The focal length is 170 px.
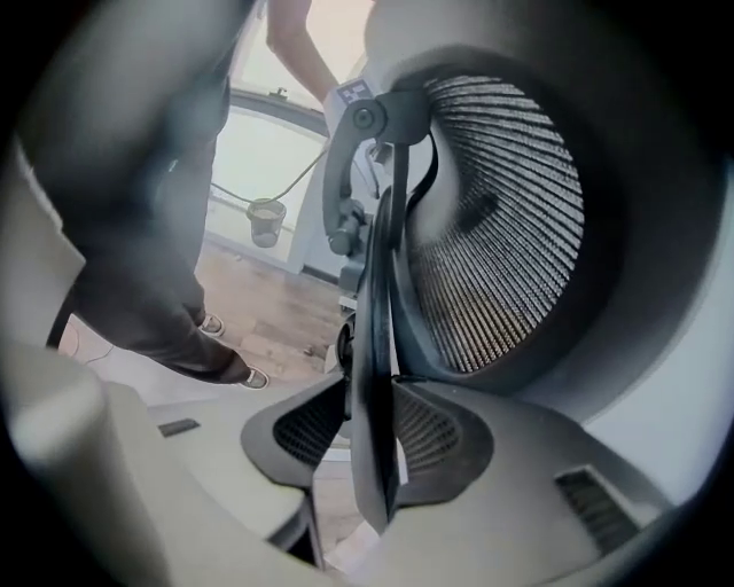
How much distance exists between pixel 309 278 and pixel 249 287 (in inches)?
17.34

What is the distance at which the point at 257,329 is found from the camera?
917 millimetres

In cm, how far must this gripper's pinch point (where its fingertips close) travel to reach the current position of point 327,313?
115.6

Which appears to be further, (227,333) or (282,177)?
(282,177)

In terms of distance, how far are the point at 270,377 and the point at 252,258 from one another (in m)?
0.845

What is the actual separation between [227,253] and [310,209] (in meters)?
0.699

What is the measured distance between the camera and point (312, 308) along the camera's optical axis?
118.0cm

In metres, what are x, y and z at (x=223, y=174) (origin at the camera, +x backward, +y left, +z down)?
(-0.941, 1.121, -0.907)

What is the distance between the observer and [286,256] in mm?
1182

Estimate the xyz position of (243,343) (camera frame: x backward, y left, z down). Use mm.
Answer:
(-835, 706, 289)

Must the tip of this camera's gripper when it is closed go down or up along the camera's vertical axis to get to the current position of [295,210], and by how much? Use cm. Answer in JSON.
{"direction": "up", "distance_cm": 66.0}

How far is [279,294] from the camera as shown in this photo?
1108 mm

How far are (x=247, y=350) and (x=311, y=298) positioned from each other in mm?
548

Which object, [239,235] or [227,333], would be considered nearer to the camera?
[227,333]

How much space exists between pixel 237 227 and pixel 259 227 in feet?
0.988

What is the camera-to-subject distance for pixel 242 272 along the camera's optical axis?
1038 millimetres

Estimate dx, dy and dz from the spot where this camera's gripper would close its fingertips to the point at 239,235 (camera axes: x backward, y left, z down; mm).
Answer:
(-963, 947, -472)

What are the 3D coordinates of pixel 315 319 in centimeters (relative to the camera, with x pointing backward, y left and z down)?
(-115.4, 36.2, 18.5)

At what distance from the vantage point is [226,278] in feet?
3.130

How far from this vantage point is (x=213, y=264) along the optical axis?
941 mm

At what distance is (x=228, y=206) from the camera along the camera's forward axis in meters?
1.129

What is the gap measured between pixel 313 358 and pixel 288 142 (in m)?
1.424

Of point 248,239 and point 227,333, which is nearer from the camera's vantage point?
point 227,333

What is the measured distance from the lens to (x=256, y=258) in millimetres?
1139
